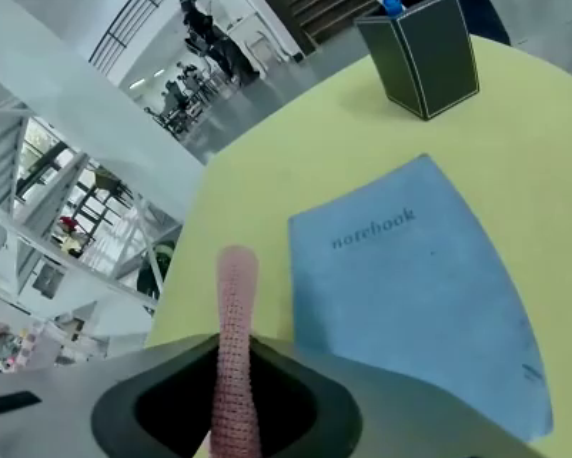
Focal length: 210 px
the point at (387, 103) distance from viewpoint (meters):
0.273
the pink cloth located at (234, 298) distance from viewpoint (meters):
0.099
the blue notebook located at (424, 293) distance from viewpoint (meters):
0.133
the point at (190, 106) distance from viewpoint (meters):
4.013
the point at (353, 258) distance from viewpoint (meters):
0.174
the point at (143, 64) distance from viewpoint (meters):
4.019
